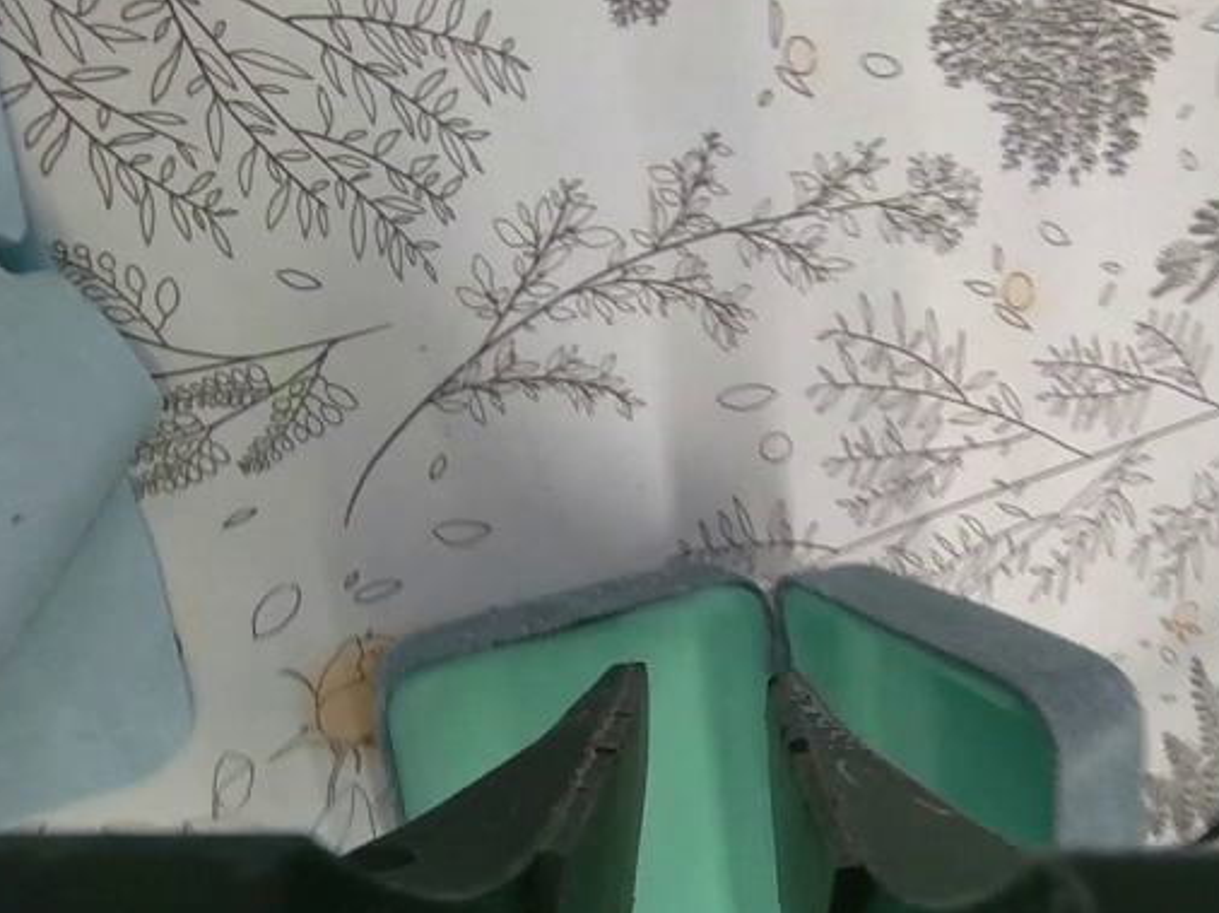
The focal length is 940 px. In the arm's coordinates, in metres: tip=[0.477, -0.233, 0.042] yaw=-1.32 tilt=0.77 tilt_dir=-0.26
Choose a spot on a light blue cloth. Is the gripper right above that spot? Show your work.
Light blue cloth: at (63, 666)
Going straight down, the gripper lands at: (676, 666)
Offset right in the picture ≈ -0.088 m
Offset up in the picture ≈ 0.007 m
Picture right, in the arm's axes = (cos(yaw), sin(yaw)) = (cos(-1.32), sin(-1.32)) = (0.248, -0.969)
Picture up, in the arm's axes = (-sin(yaw), cos(yaw)) = (0.969, 0.248)
Move = offset right × picture right + offset up × picture up = -0.088 × (0.248, -0.969) + 0.007 × (0.969, 0.248) = (-0.015, 0.087) m
Goal = tip + move = (0.477, -0.233) + (-0.015, 0.087) = (0.462, -0.146) m
Length of the move = √((-0.015)² + 0.087²) = 0.088 m
Lined up (within 0.02 m)? 0.088 ≥ 0.02, so no
